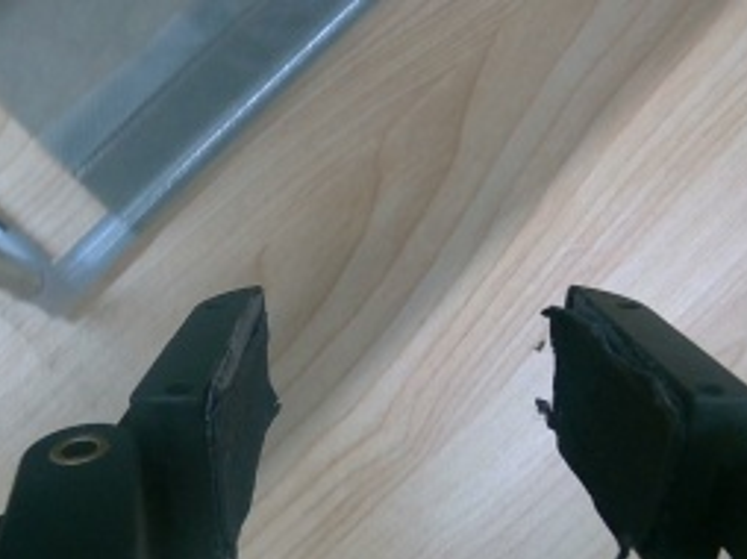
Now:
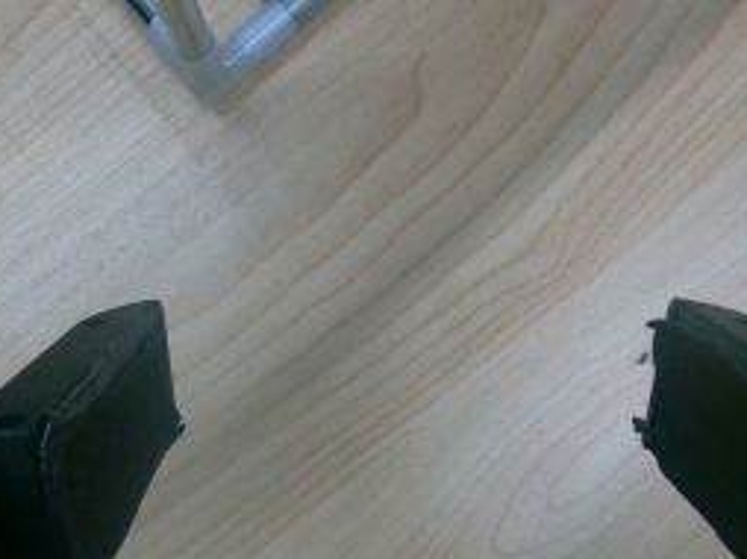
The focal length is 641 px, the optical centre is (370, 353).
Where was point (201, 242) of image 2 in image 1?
hidden
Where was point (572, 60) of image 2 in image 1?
[406, 241]
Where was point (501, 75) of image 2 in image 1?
[340, 260]
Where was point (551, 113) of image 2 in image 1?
[390, 293]
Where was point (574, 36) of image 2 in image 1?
[407, 218]
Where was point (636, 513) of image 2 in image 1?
out of view
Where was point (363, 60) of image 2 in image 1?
[207, 256]
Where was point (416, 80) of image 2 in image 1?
[259, 272]
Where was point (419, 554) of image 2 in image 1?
out of view
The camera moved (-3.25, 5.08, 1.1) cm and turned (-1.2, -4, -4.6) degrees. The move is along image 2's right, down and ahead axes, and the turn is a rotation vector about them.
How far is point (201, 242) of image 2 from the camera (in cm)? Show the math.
Match in image 1: hidden, so can't triangulate
Estimated depth ≈ 19.2 cm
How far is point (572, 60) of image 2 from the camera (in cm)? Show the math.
Match in image 1: (406, 241)
Lens distortion: small
Without the rotation = (406, 241) rotated by (1.2, 4, 4.6) degrees = (461, 231)
Shift in y = 231 - 60 = 171 px
Pixels from centre = 231 - 353 = -122 px
Depth = (focal length · move down - pixels from centre · move ahead) / shift = (641 · 5.08 - (-122) · 1.1) / 171 = (3256.28 - (-134.2)) / 171 = 3390.48 / 171 = 19.8 cm
